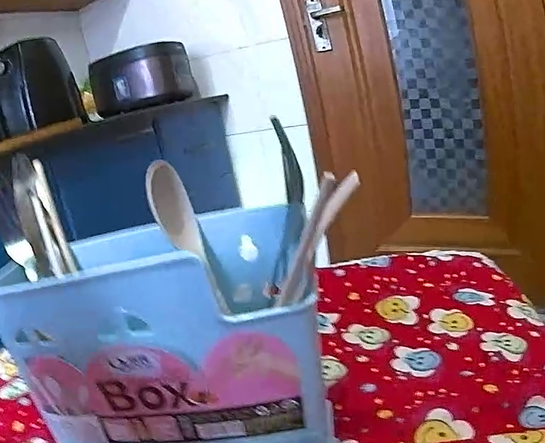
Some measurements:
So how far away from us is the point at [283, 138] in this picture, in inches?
8.9in
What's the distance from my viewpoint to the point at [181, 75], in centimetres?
127.5cm
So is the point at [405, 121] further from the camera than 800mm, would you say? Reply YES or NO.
YES
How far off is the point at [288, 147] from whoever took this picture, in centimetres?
22.3cm
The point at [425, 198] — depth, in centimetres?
134.0cm
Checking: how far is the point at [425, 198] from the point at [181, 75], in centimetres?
83.8cm
